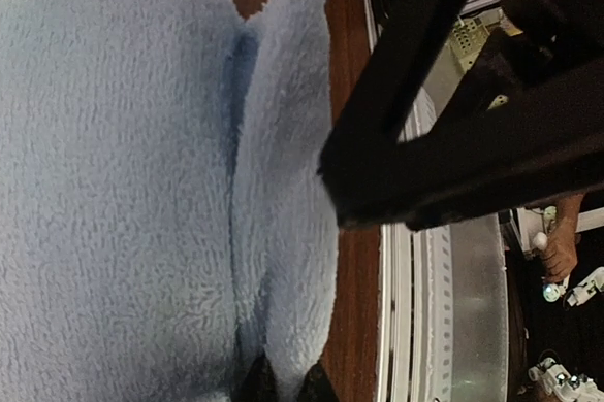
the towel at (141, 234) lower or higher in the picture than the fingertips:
higher
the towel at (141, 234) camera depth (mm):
76
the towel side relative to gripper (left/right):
left
